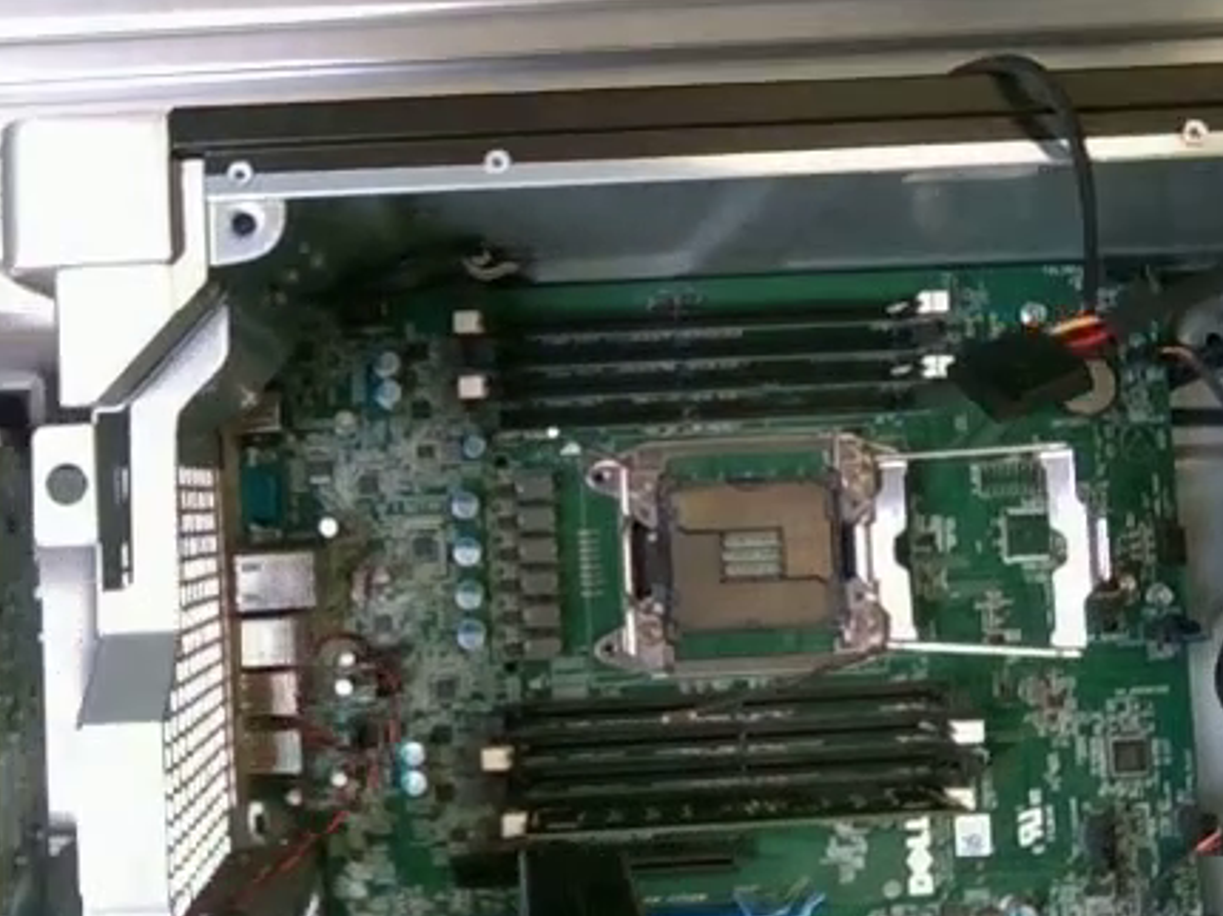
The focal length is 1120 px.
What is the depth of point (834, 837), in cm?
35.9
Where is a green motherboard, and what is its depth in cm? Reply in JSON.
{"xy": [692, 587], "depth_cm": 36.0}
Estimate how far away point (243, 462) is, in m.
0.355
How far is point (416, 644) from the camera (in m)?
0.362
